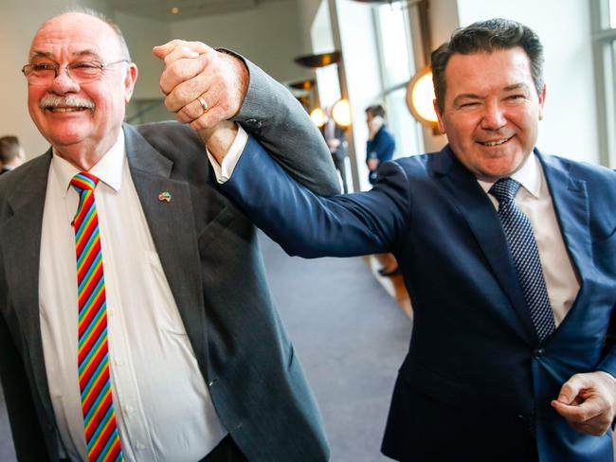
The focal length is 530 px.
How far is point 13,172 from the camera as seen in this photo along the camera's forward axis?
4.81 feet

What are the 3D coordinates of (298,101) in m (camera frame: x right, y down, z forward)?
(-0.02, -0.27, 1.12)

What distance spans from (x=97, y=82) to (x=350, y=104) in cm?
691

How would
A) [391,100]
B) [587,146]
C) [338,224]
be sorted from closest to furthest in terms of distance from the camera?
[338,224] → [587,146] → [391,100]

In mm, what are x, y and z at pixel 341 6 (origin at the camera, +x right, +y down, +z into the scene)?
(496, -3320, 7766)

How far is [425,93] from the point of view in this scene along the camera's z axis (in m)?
3.18

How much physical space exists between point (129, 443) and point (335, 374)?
238cm

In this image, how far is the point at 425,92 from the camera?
3182mm

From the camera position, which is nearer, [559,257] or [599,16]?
[559,257]

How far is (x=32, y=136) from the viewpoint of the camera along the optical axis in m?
8.45

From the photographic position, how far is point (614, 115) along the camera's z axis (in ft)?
9.93

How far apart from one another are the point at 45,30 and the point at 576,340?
1.45 m

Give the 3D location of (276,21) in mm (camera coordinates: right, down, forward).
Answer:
(-899, -5943, 14906)

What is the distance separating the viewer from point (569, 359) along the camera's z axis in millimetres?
1198

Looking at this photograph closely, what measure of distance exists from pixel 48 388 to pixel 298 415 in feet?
2.09

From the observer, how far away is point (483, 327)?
3.92ft

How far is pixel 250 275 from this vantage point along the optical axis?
1324 millimetres

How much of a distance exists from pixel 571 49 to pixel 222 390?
280cm

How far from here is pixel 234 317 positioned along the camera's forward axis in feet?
4.25

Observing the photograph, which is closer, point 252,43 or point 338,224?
point 338,224

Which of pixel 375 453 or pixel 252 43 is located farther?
pixel 252 43

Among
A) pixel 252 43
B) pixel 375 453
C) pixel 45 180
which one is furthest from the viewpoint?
pixel 252 43

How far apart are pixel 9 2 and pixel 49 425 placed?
9.04 m
